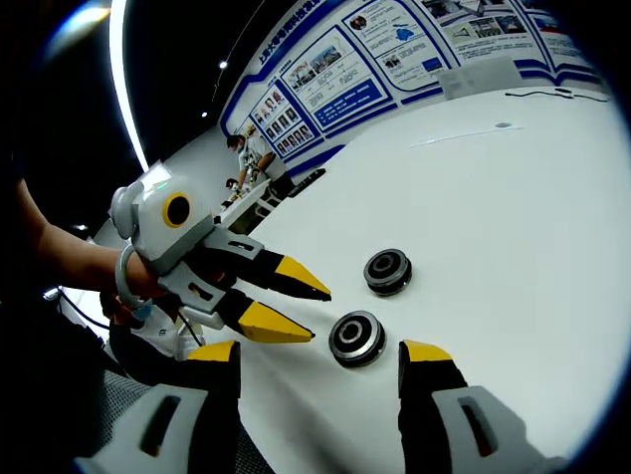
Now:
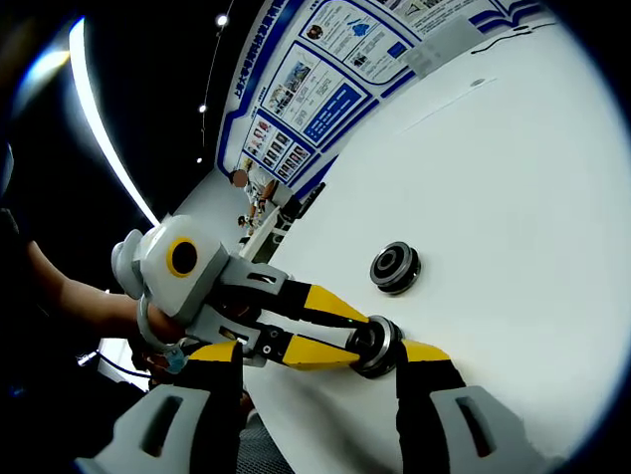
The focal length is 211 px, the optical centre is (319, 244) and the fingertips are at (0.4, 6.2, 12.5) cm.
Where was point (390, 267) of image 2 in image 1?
[385, 270]
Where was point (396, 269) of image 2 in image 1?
[391, 274]
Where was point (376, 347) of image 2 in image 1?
[361, 341]
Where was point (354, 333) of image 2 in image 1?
[341, 322]
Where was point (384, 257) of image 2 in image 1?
[381, 260]
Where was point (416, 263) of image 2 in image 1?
[409, 272]
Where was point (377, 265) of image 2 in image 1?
[373, 265]
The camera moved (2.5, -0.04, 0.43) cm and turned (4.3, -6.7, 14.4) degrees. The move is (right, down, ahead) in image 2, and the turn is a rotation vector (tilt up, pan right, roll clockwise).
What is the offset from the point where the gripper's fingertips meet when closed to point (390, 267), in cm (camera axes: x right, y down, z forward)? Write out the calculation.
In image 1: (385, 270)
Lens distortion: small
Without the rotation = (385, 270) rotated by (-4.3, 6.7, -14.4) degrees = (421, 266)
Parallax in x = 421 − 390 = 31 px
Pixels from centre = 421 − 319 = 102 px
Depth = (focal length × move right − pixels from centre × move ahead) / parallax = (211 × 2.5 − 102 × 0.43) / 31 = (527.5 − 43.86) / 31 = 483.64 / 31 = 15.6 cm
Right of the camera ≈ 5.5 cm
Down from the camera ≈ 1.7 cm
Offset = (right, down, depth) − fingertips = (5.5, 1.7, 15.6) − (0.4, 6.2, 12.5) = (5.1, -4.5, 3.1) cm
Between the fingers? no
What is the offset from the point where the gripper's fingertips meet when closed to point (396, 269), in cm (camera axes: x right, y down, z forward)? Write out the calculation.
In image 1: (391, 274)
Lens distortion: small
Without the rotation = (391, 274) rotated by (-4.3, 6.7, -14.4) degrees = (428, 269)
Parallax in x = 428 − 396 = 32 px
Pixels from centre = 428 − 319 = 109 px
Depth = (focal length × move right − pixels from centre × move ahead) / parallax = (211 × 2.5 − 109 × 0.43) / 32 = (527.5 − 46.87) / 32 = 480.63 / 32 = 15.0 cm
Right of the camera ≈ 5.8 cm
Down from the camera ≈ 1.8 cm
Offset = (right, down, depth) − fingertips = (5.8, 1.8, 15.0) − (0.4, 6.2, 12.5) = (5.4, -4.4, 2.5) cm
Between the fingers? no
